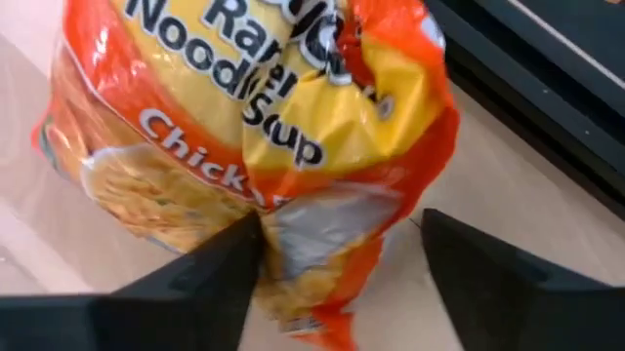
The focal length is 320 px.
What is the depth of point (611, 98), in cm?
9.4
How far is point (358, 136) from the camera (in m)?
0.07
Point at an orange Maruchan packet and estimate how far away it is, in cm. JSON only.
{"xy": [239, 106], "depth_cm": 7.3}
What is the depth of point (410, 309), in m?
0.10
